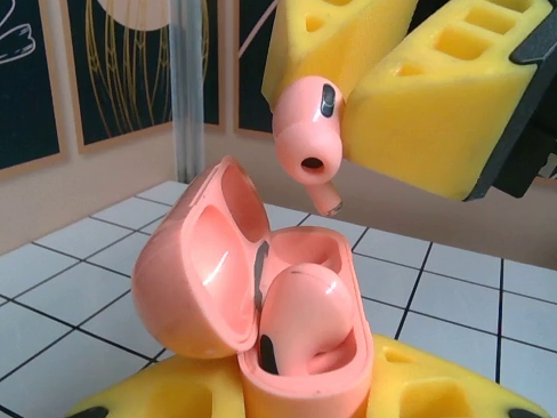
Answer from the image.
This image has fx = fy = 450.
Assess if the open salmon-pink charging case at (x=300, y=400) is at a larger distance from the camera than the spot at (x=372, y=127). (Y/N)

N

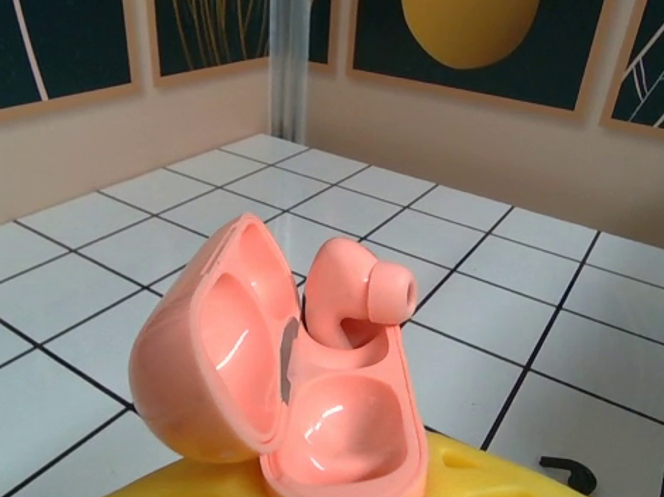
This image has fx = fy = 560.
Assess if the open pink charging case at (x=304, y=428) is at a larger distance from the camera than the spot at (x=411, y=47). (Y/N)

N

